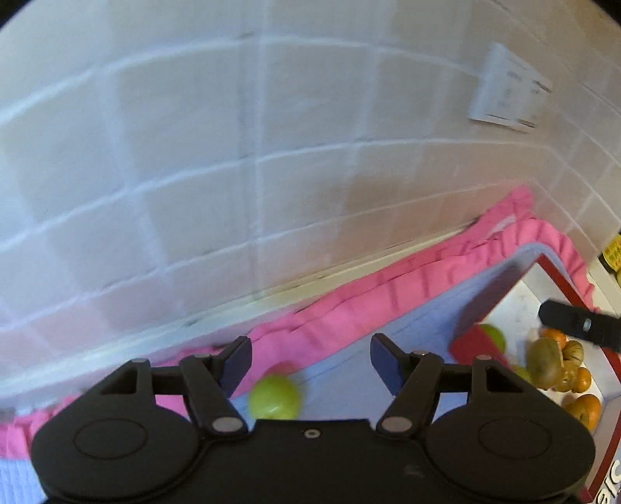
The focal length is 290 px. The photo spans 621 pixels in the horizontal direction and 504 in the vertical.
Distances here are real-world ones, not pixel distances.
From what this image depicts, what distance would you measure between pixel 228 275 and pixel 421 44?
240mm

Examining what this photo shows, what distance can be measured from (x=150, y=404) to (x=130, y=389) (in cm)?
2.2

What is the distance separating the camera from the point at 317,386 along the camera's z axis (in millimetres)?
263

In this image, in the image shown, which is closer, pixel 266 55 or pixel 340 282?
pixel 266 55

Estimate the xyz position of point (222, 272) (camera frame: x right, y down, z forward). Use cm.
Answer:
(-7.5, 0.2, 23.8)

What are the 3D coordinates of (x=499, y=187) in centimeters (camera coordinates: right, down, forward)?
(28.8, -12.8, 36.4)

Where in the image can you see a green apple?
(493,337)

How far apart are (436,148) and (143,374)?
277 millimetres

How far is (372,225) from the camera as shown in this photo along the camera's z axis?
0.288m

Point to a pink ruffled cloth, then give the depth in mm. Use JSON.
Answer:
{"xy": [368, 294], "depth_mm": 319}

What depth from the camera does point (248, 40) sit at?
110 millimetres

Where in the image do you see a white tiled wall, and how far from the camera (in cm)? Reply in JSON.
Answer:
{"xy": [232, 174], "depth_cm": 17.2}

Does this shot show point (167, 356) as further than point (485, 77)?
Yes

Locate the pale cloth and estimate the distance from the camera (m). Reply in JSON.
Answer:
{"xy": [349, 349], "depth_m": 0.288}

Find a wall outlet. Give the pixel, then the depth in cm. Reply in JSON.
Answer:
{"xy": [509, 94], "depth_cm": 20.3}

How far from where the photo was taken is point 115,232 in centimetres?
15.7

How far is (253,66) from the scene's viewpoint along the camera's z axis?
123 mm

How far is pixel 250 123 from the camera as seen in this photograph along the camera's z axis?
15.0 centimetres

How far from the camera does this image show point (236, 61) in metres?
0.117

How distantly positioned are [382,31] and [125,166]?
17.1 cm

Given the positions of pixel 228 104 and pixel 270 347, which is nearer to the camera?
pixel 228 104

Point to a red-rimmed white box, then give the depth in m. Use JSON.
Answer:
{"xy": [559, 279], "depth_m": 0.318}

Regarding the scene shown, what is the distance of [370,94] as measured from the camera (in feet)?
0.544
